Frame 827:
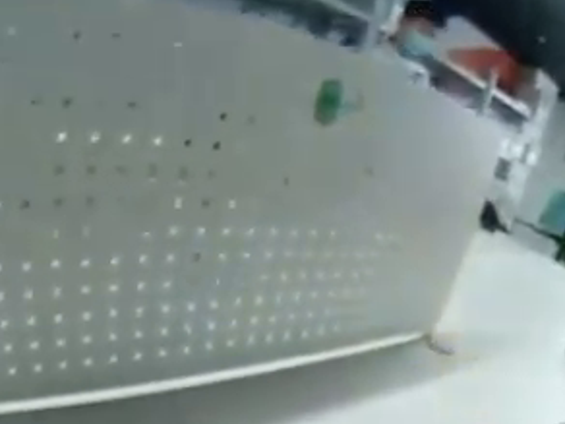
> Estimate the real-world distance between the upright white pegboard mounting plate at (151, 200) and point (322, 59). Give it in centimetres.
19.9 cm.
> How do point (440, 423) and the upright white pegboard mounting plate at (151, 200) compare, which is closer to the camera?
The upright white pegboard mounting plate at (151, 200).
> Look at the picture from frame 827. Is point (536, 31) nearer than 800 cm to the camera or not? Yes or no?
Yes.
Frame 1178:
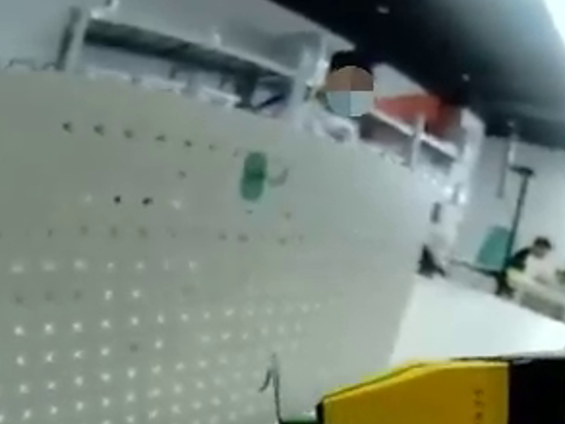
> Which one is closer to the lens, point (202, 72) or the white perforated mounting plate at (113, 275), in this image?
The white perforated mounting plate at (113, 275).
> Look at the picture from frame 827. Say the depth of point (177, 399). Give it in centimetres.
38.8 cm.
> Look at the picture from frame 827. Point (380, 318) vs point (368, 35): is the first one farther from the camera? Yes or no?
No.
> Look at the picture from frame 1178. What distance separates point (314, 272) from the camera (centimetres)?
47.1 cm.
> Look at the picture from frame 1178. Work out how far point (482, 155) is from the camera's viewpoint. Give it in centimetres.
486.3 cm.
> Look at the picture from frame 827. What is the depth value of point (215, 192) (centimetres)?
36.2 cm.
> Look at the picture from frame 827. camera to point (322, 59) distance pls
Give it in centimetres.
36.9 cm.
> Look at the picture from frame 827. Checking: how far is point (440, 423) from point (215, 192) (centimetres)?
37.6 cm.
